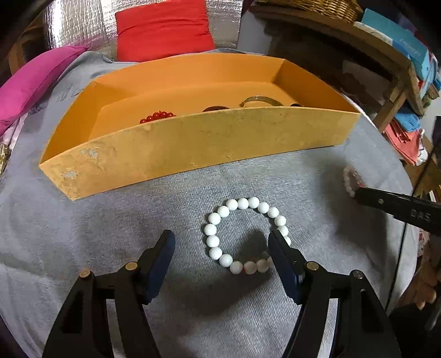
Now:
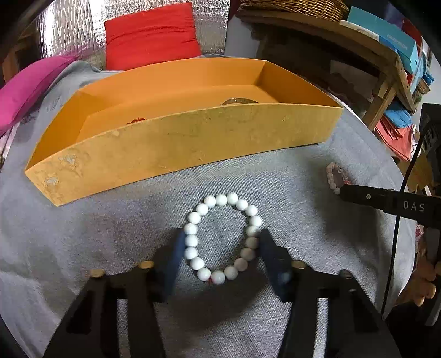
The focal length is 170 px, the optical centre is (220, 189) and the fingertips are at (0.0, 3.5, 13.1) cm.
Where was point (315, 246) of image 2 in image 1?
[332, 246]
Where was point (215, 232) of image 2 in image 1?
[244, 231]
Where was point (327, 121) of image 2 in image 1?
[346, 125]
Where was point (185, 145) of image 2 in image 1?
[217, 143]
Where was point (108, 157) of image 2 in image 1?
[135, 152]
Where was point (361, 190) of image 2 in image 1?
[374, 193]
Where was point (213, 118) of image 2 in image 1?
[246, 118]
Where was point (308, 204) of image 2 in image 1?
[326, 205]
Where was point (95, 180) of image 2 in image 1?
[119, 175]
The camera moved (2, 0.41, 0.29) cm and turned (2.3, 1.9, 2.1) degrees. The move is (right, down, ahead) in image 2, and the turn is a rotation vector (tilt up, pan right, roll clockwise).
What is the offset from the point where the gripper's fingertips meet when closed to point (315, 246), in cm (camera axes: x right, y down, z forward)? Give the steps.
In image 1: (332, 246)
Lens distortion: too large to triangulate
Depth: about 12.6 cm
Right of the camera: about 8.4 cm
Down from the camera: about 5.0 cm
Offset = (right, down, depth) - fingertips = (8.4, 5.0, 12.6) - (0.0, 3.5, 13.1) = (8.4, 1.5, -0.5) cm
Would the fingertips close on that exact spot? no
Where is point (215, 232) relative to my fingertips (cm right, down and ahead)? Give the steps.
In image 1: (244, 231)
Lens distortion: small
With the camera's turn undone = (244, 231) rotated by (-2.3, -1.9, -2.1) degrees = (240, 237)
Disparity in x = 240 - 215 = 25 px
Pixels from centre = 240 - 220 = 20 px
Depth = (focal length * move right - pixels from centre * move ahead) / disparity = (170 * 2 - 20 * 0.29) / 25 = (340 - 5.8) / 25 = 334.2 / 25 = 13.4 cm
Right of the camera = (x - centre x) * depth / focal length = (215 - 220) * 13.4 / 170 = -0.4 cm
Down from the camera = (y - centre y) * depth / focal length = (232 - 189) * 13.4 / 170 = 3.4 cm
Offset = (right, down, depth) - fingertips = (-0.4, 3.4, 13.4) - (0.0, 3.5, 13.1) = (-0.4, -0.1, 0.3) cm
Would the fingertips close on that exact spot? yes
